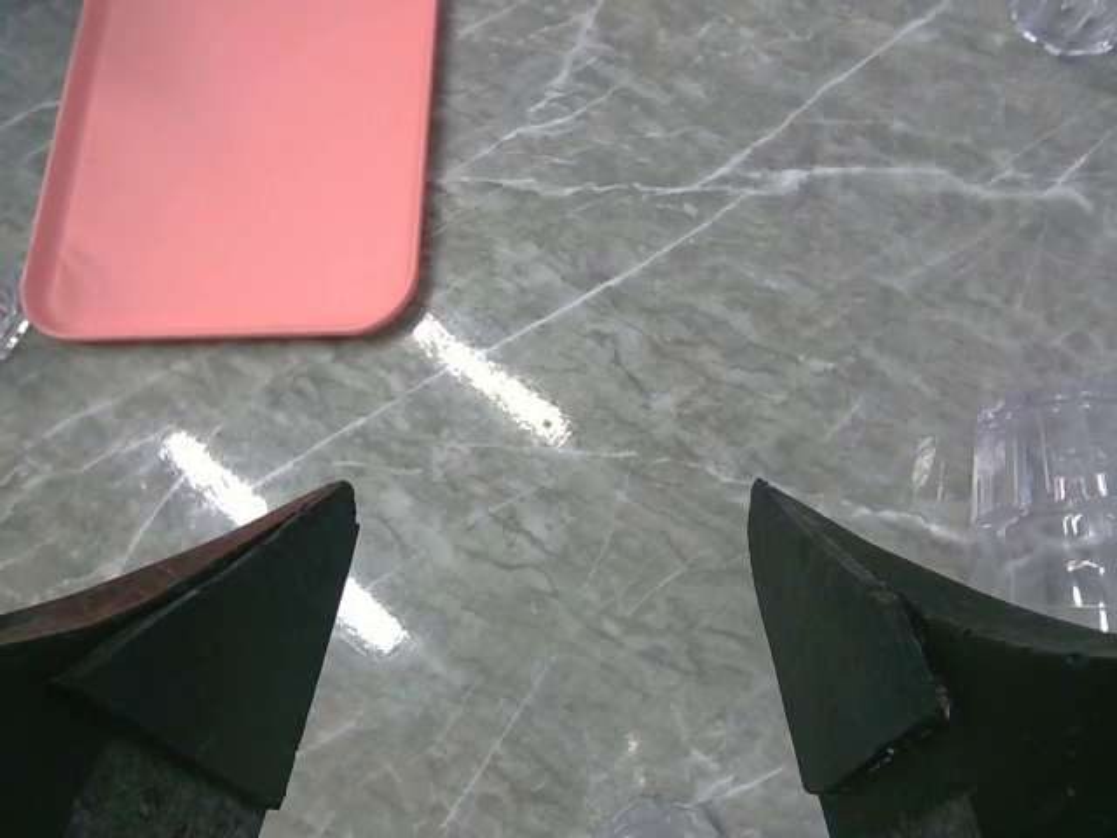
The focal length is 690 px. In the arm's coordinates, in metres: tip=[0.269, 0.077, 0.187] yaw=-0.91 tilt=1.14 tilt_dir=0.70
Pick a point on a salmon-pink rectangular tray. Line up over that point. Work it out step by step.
Salmon-pink rectangular tray: at (234, 184)
Where the gripper would land: (596, 556)
Offset right in the image ≈ -0.204 m
Offset up in the image ≈ 0.207 m
Image right, in the arm's axes = (cos(yaw), sin(yaw)) = (cos(-0.91), sin(-0.91)) = (0.614, -0.790)
Image up, in the arm's axes = (-sin(yaw), cos(yaw)) = (0.790, 0.614)
Move = offset right × image right + offset up × image up = -0.204 × (0.614, -0.790) + 0.207 × (0.790, 0.614) = (0.038, 0.288) m
Target = tip + move = (0.269, 0.077) + (0.038, 0.288) = (0.307, 0.365) m
Length of the move = √(0.038² + 0.288²) = 0.290 m
Lined up to begin with (within 0.02 m)? 0.290 ≥ 0.02, so no
